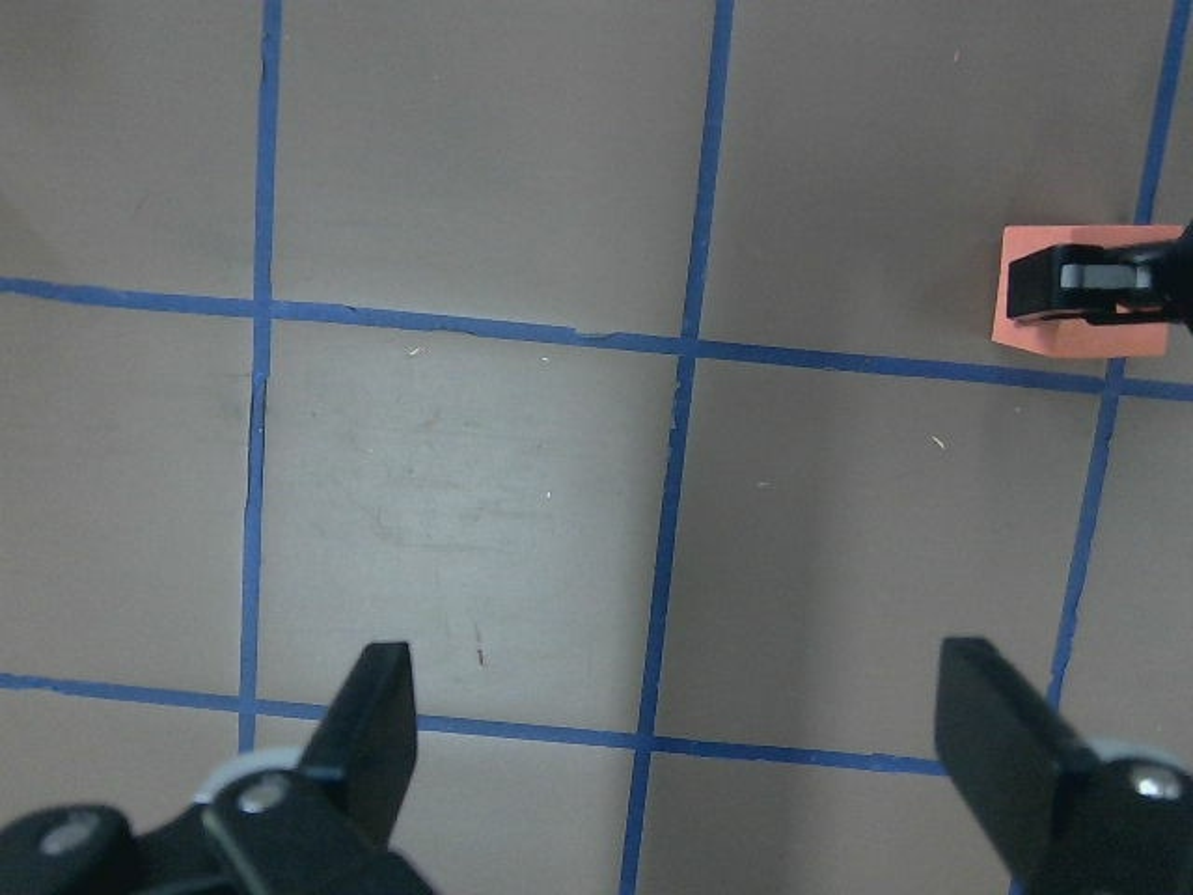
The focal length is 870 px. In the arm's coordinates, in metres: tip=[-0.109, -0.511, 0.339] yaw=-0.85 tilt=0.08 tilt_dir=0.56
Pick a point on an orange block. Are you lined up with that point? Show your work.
Orange block: pixel (1054, 336)
Spot straight below the gripper: (638, 436)
Offset right in the picture: about 0.200 m
Offset up in the picture: about 0.053 m
Picture right, in the arm's axes = (cos(yaw), sin(yaw)) = (cos(-0.85), sin(-0.85)) = (0.660, -0.751)
Picture up, in the arm's axes = (-sin(yaw), cos(yaw)) = (0.751, 0.660)
Move = offset right * picture right + offset up * picture up = 0.200 * (0.660, -0.751) + 0.053 * (0.751, 0.660) = (0.172, -0.115) m
Goal = tip + move = (-0.109, -0.511) + (0.172, -0.115) = (0.063, -0.626) m
Length of the move = sqrt(0.172^2 + (-0.115)^2) = 0.207 m
Lined up (within 0.02 m)? 0.207 >= 0.02, so no
